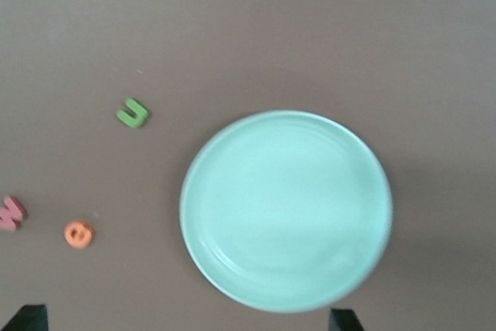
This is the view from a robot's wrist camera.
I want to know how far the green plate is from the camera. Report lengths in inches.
Maybe 18.6 inches.
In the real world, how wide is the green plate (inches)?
Probably around 7.9 inches.
